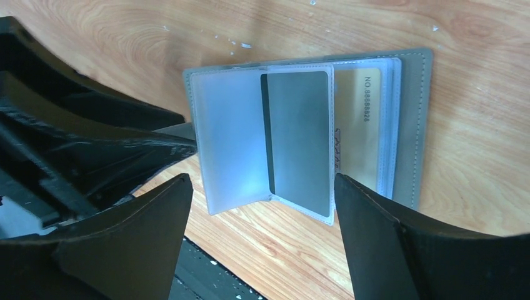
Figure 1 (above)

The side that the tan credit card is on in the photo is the right.
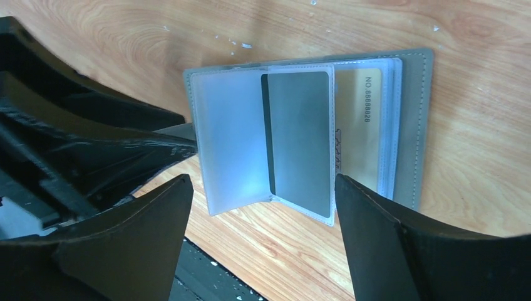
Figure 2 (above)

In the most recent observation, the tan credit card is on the right.
